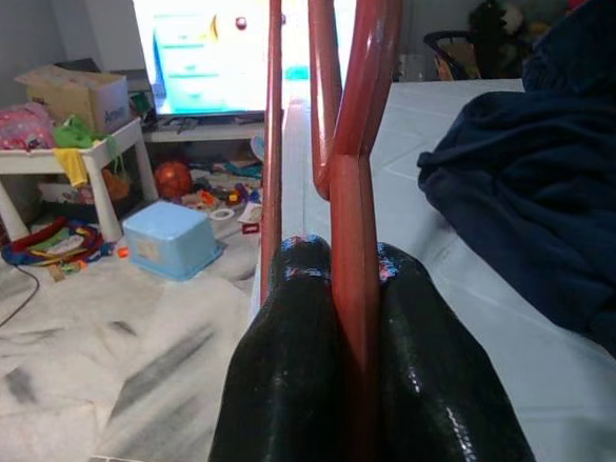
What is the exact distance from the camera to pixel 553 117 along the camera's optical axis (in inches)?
10.30

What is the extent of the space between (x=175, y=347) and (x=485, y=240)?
112.4 cm

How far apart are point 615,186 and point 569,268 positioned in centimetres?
6.1

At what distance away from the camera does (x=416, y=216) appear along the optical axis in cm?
30.7

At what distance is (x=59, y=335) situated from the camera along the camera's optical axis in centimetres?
128.1

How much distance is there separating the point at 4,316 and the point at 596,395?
1621 mm

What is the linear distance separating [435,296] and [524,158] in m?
0.23

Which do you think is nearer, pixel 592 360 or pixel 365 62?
pixel 365 62

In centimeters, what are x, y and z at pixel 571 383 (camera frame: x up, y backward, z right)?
(-6.1, -17.0, 10.6)

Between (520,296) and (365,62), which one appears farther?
(520,296)

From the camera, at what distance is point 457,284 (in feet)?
0.77

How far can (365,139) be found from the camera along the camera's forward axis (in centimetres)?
9.0

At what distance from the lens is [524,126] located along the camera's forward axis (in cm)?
27.3

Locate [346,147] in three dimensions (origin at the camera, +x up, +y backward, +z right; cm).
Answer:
(1.8, -9.1, 0.8)

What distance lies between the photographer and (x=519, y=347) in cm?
18.9

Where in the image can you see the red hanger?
(353, 167)

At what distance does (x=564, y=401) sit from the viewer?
163 millimetres

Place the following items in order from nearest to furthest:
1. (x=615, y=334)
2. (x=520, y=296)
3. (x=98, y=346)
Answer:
(x=615, y=334) < (x=520, y=296) < (x=98, y=346)
